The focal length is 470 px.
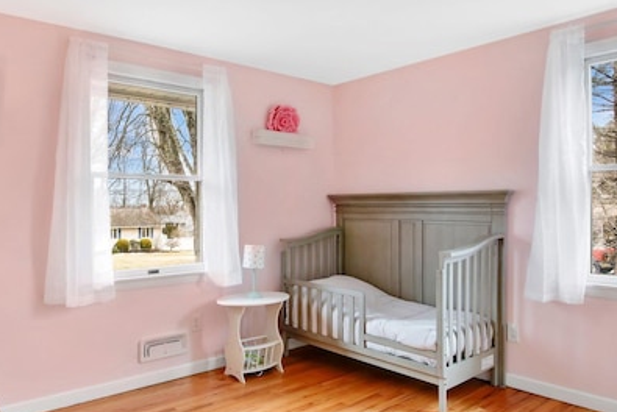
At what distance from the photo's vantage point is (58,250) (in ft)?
8.04

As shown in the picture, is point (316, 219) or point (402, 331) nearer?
point (402, 331)

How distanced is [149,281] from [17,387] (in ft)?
3.06

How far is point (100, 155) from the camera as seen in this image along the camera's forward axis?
2.63m

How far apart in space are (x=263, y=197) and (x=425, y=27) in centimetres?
157

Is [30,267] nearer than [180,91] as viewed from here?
Yes

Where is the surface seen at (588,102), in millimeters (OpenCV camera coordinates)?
(1561, -587, 2956)

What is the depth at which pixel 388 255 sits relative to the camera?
3.73 meters

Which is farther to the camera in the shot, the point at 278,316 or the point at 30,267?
the point at 278,316

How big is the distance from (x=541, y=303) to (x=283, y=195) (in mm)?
1848

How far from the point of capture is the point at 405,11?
268 cm

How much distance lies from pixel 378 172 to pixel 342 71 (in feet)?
2.75

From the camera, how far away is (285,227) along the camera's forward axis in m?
3.74

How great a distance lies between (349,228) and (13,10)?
9.21 ft

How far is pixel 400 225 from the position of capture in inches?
144

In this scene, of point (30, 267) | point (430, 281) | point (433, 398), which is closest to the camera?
point (30, 267)

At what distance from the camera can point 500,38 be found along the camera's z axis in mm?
3187

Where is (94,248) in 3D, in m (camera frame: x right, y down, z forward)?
(-1.24, 0.25, 2.58)

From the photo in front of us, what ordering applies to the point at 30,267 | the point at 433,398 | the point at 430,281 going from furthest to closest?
the point at 430,281 → the point at 433,398 → the point at 30,267

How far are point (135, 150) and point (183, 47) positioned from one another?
748 millimetres

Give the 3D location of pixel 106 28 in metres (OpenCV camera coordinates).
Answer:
(-1.19, -1.04, 2.66)

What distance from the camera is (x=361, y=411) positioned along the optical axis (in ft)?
8.89

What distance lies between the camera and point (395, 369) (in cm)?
291
